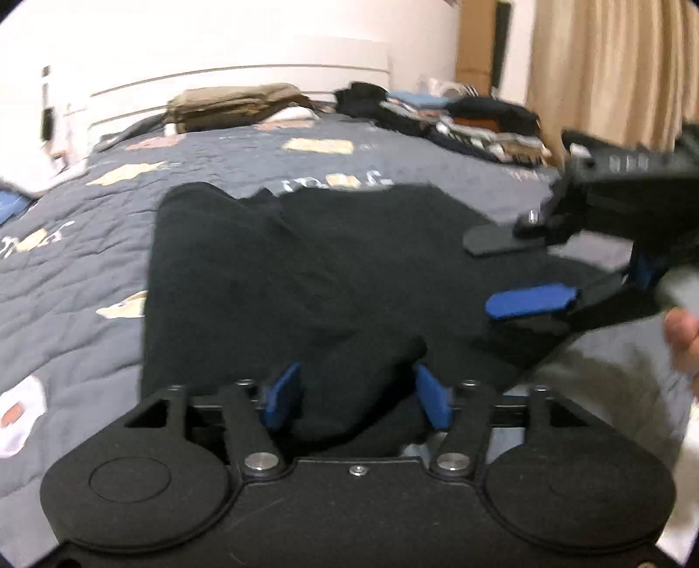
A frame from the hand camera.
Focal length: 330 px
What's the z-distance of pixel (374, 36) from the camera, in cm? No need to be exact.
~150 cm.

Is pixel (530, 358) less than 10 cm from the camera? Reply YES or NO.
NO.

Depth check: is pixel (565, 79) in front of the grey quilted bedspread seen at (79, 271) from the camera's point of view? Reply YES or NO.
NO.

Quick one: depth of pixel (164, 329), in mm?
~167 mm.

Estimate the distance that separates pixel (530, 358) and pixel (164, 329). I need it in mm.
~235 mm.

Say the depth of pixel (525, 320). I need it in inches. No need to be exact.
~7 in.

